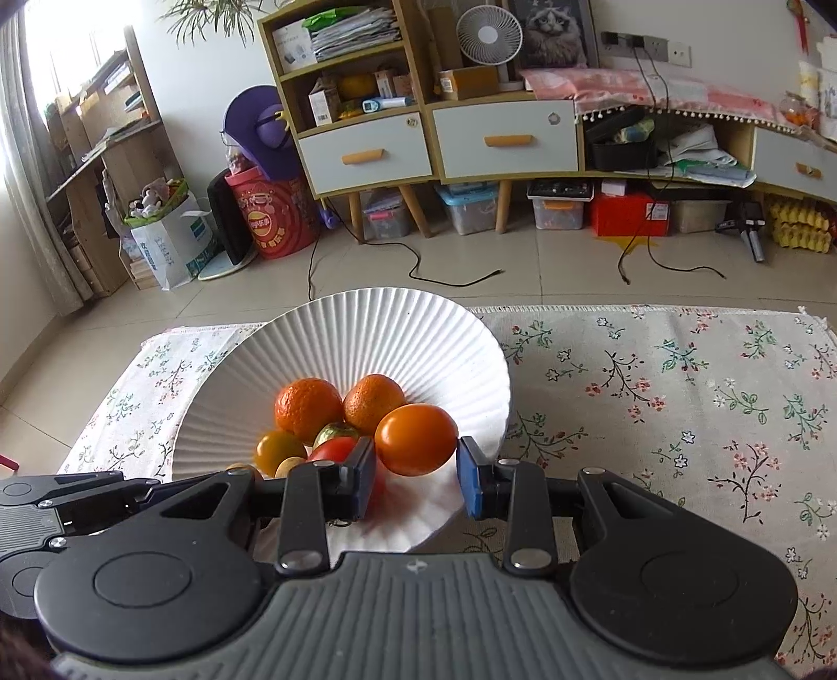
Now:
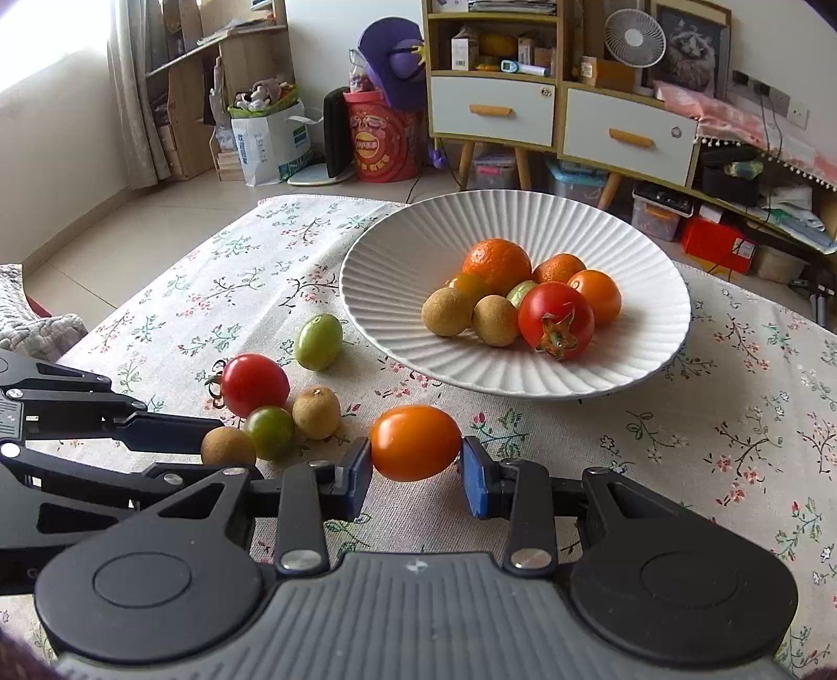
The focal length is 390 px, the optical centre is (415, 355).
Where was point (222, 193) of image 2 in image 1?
[144, 302]
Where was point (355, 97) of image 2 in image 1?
[236, 179]
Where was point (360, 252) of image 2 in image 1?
[188, 425]
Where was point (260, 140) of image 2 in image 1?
[161, 244]
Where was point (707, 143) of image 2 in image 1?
[588, 118]
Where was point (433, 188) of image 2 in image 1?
[332, 248]
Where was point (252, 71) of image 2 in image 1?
[140, 175]
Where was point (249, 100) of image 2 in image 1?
[141, 207]
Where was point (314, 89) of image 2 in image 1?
[201, 177]
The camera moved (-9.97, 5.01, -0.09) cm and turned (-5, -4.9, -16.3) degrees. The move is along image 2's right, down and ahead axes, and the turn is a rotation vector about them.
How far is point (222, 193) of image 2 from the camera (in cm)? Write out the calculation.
In image 1: (144, 302)
Lens distortion: too large to triangulate
Depth: about 142.2 cm
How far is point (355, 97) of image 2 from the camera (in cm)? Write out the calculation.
In image 1: (236, 179)
Lens distortion: too large to triangulate
Depth: about 107.4 cm
